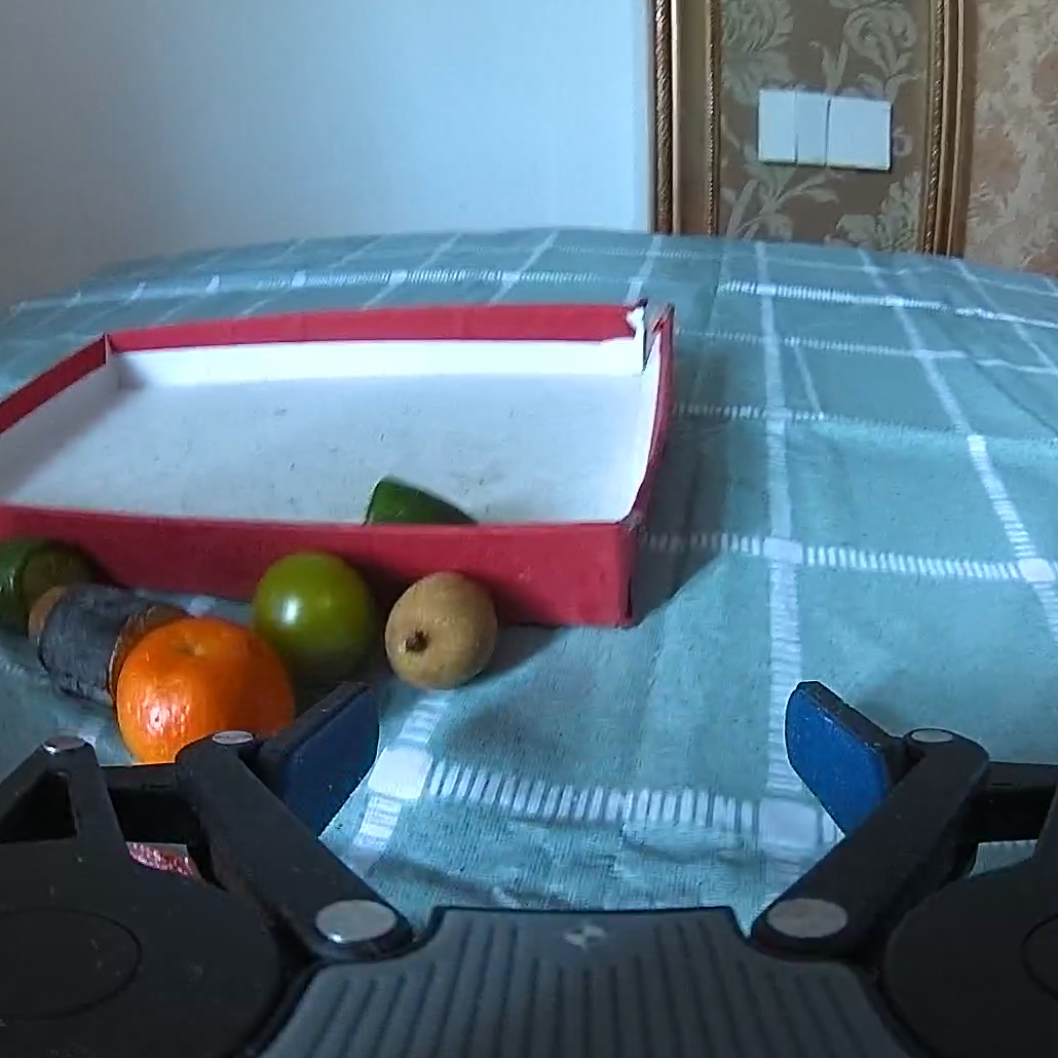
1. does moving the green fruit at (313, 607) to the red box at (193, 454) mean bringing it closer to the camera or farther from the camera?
farther
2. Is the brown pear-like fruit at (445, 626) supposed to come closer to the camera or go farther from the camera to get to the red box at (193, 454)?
farther
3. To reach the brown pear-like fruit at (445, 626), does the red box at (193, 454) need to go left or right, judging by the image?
right
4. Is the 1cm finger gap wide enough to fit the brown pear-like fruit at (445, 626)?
no
